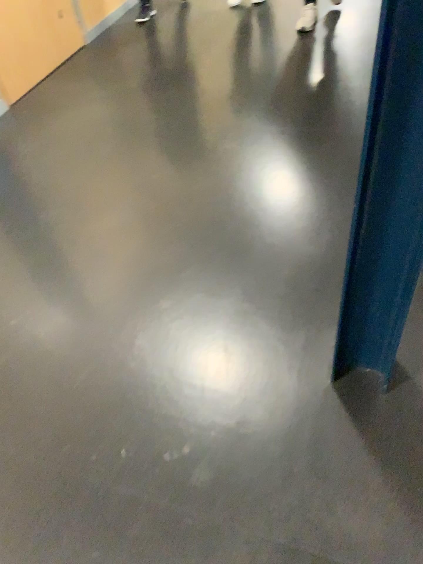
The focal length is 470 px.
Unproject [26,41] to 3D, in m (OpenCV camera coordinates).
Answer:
(-1.23, -1.56, 3.12)

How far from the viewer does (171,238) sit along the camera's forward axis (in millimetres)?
1959

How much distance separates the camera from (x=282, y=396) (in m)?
1.40

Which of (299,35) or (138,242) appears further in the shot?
(299,35)

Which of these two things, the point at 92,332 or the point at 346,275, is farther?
the point at 92,332

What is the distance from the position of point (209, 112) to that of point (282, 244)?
1199 mm

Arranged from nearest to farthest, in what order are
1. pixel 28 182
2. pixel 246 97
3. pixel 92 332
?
pixel 92 332, pixel 28 182, pixel 246 97

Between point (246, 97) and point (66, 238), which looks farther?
point (246, 97)

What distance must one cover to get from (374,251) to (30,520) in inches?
44.1

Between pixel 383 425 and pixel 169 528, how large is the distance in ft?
2.08

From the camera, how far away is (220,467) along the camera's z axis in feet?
4.20

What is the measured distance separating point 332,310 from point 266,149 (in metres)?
1.06

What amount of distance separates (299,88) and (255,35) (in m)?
0.92

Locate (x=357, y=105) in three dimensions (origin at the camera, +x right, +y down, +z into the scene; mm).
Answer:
(815, -948, 2602)

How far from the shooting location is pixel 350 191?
2055 mm

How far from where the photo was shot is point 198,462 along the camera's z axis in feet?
4.24

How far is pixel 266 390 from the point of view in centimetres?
142

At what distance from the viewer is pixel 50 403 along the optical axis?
147 cm

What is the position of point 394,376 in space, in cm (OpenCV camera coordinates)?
(53, 29, 135)

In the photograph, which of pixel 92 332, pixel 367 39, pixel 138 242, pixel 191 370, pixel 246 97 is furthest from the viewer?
pixel 367 39

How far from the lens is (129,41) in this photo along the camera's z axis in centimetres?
360

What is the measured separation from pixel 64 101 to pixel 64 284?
5.53 feet

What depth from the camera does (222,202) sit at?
209 cm
